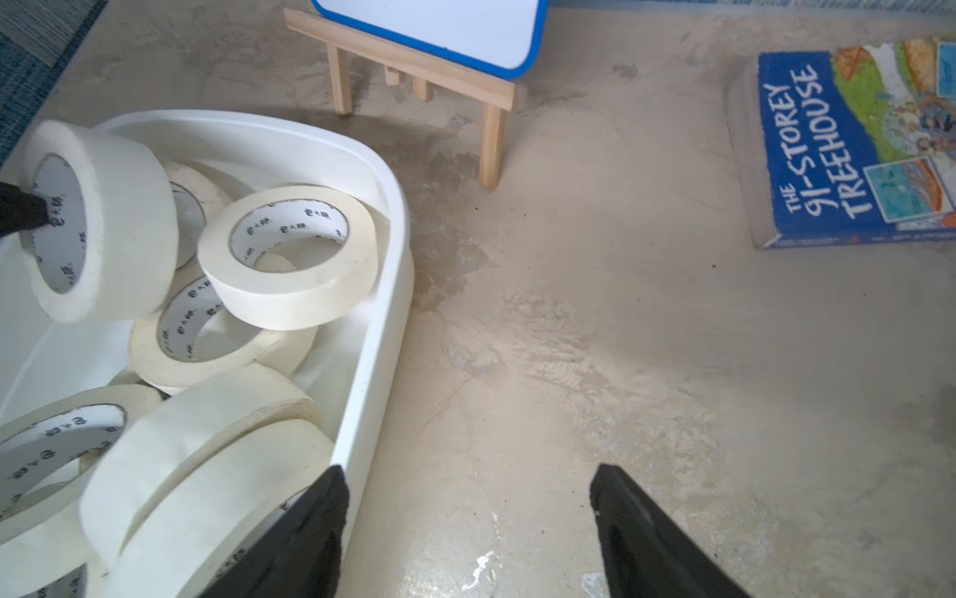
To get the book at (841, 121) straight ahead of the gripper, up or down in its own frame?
up

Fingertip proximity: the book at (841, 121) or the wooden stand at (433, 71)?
the wooden stand

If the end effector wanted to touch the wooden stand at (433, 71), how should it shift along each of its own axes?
3.0 cm left, 11.4 cm up and 21.7 cm forward

